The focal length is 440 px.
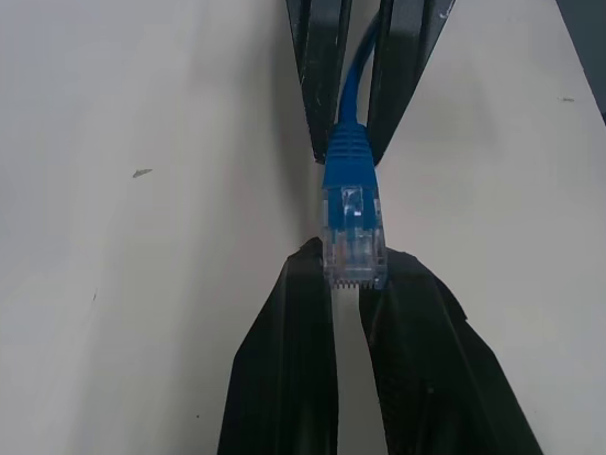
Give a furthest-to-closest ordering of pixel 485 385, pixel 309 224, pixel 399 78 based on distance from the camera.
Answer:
1. pixel 309 224
2. pixel 399 78
3. pixel 485 385

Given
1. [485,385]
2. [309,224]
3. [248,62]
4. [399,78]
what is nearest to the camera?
[485,385]

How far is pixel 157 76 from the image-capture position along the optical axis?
17.4 cm

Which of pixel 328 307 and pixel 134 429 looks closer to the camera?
pixel 328 307

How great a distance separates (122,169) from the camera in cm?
15.4

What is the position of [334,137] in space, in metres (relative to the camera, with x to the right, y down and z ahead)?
(0.007, -0.020, 0.096)

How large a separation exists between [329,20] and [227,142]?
0.07 meters

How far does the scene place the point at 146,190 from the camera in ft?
0.49

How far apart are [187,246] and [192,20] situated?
11.1cm

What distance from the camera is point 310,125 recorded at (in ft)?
0.33

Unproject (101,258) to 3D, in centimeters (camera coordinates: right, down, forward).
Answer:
(-6.3, 1.0, 13.7)

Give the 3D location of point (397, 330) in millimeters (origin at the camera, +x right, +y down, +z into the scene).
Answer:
(15, 16, 68)

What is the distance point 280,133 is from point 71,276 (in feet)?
0.27

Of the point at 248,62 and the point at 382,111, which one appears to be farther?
the point at 248,62

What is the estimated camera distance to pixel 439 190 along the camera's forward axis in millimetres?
140

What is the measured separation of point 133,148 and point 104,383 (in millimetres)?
81

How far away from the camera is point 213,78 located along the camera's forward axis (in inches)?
6.79

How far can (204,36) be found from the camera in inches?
7.23

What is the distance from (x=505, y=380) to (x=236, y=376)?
0.04 metres

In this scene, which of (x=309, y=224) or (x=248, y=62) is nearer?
(x=309, y=224)

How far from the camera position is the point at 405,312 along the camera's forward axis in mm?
70

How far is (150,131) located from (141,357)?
8.3 cm

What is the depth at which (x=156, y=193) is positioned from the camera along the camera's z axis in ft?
0.48
